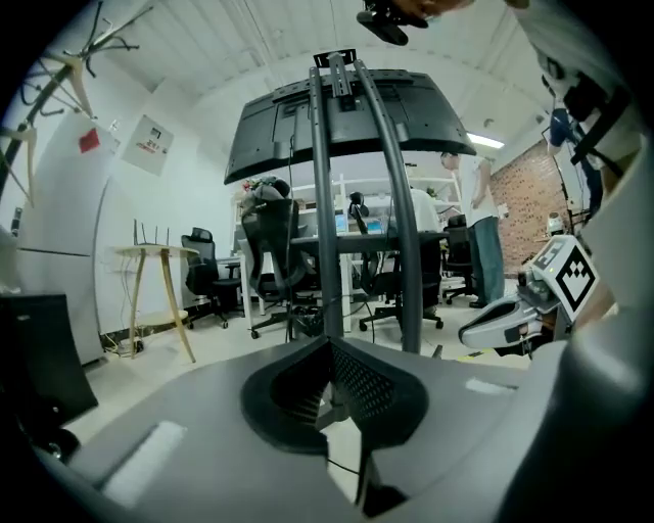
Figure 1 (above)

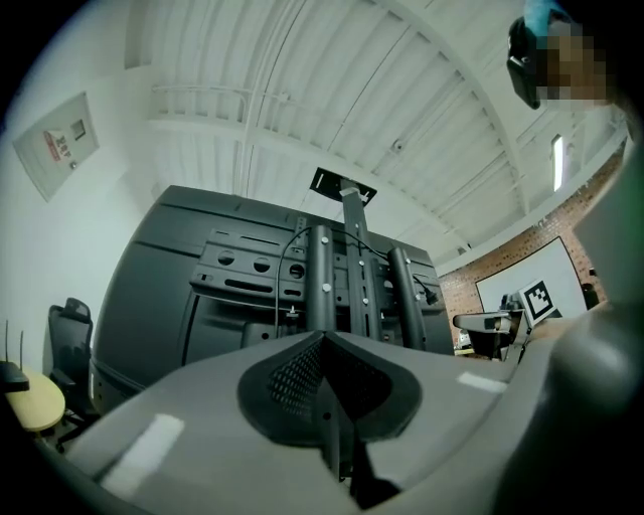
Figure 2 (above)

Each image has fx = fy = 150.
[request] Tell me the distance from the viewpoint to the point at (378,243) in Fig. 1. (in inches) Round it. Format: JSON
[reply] {"result_in": 16}
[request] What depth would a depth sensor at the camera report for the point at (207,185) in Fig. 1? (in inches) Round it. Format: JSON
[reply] {"result_in": 69}
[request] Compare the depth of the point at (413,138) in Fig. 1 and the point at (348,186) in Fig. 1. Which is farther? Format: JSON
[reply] {"result": "point at (348,186) in Fig. 1"}
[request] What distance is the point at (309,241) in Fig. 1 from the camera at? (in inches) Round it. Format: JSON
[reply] {"result_in": 17}
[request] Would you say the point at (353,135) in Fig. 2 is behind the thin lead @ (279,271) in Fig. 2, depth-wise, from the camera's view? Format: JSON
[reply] {"result": true}
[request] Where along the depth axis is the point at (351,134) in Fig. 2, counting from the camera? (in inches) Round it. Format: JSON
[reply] {"result_in": 47}
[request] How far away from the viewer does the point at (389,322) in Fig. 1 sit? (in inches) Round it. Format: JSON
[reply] {"result_in": 51}
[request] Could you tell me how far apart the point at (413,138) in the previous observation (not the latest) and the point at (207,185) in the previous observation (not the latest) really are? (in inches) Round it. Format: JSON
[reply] {"result_in": 98}
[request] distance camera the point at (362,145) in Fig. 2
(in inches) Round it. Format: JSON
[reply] {"result_in": 51}
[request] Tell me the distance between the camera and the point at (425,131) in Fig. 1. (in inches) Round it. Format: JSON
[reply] {"result_in": 17}
